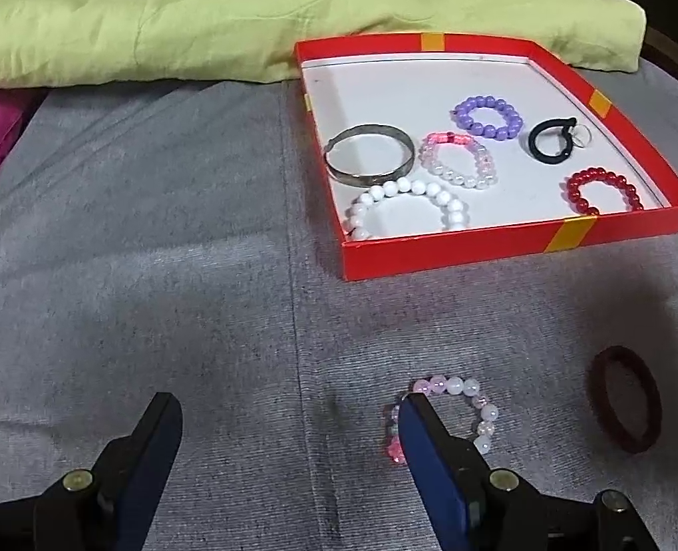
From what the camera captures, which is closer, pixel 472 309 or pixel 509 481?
pixel 509 481

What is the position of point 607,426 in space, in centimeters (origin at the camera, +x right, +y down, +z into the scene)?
(13.1, 6.9, 15.5)

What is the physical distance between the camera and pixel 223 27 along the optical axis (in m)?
0.31

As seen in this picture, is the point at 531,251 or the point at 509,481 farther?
the point at 531,251

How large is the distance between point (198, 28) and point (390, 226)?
9.93 inches

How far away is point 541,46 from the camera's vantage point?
372mm

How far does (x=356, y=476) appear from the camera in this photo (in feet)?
0.50

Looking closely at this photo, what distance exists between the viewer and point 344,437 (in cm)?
16.4

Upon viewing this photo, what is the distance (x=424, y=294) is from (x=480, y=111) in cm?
19.0

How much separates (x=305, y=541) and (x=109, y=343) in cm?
14.4

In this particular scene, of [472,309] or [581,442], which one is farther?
[472,309]

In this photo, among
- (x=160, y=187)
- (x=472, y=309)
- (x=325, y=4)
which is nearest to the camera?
(x=472, y=309)

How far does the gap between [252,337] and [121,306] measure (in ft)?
0.27

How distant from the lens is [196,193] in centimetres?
26.5

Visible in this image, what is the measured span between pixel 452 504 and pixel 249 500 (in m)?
0.10

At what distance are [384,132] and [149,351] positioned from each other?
0.22 meters

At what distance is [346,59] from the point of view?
0.36 m

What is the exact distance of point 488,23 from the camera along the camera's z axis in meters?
0.36

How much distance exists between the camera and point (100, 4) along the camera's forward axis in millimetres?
272

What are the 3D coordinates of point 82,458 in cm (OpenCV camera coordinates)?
(-12.2, 8.8, 15.4)

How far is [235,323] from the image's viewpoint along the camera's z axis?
201 mm

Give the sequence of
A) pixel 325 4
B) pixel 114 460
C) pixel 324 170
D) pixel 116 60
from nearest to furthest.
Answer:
pixel 114 460, pixel 324 170, pixel 116 60, pixel 325 4

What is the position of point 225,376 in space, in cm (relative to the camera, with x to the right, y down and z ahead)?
(-5.3, 4.8, 18.3)
